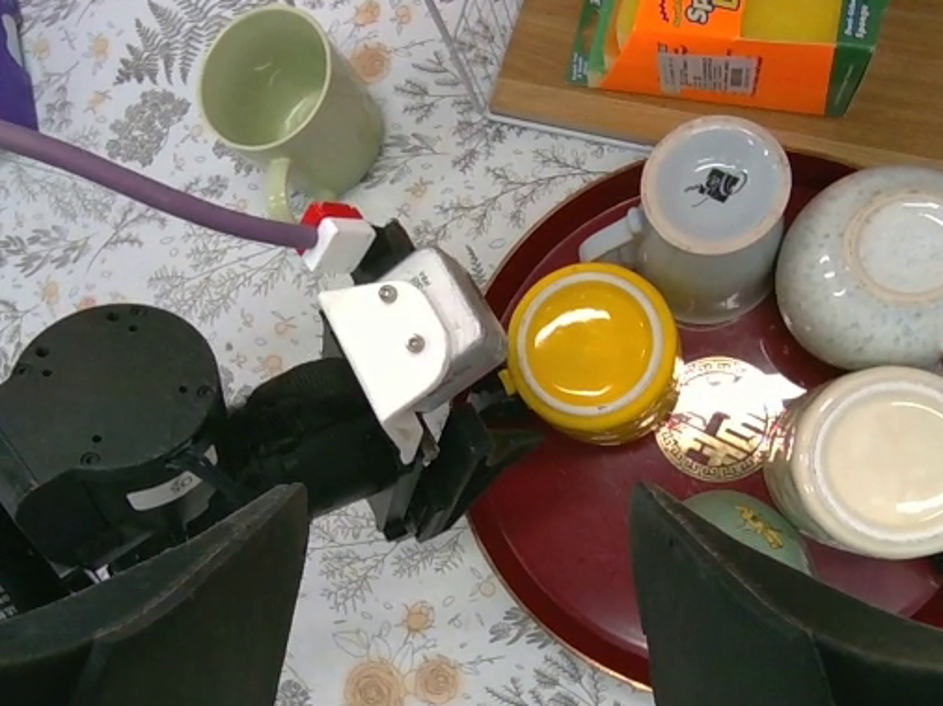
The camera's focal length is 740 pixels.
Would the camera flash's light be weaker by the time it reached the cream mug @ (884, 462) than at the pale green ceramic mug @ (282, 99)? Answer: No
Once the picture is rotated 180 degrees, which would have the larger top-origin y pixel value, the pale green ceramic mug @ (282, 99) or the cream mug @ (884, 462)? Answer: The pale green ceramic mug
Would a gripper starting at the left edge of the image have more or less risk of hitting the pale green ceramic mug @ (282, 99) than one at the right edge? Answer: More
